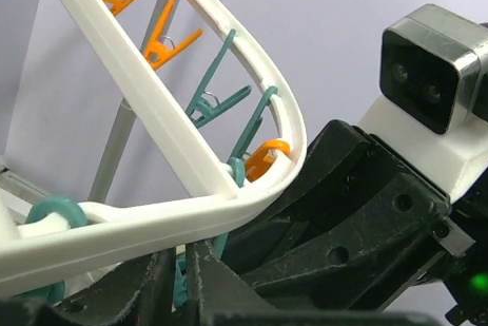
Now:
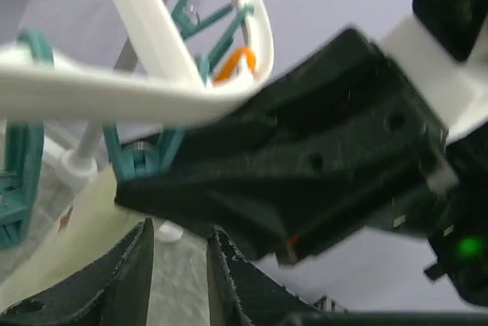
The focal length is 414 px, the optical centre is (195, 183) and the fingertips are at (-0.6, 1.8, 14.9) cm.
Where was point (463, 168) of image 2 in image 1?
[464, 216]
